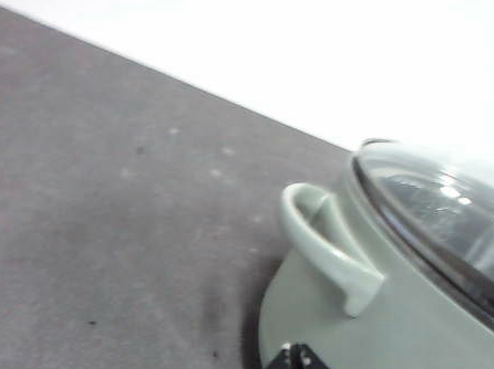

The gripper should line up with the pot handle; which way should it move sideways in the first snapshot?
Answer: right
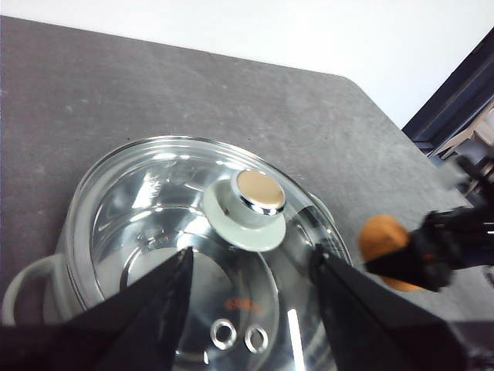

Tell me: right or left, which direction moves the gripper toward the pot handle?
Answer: left
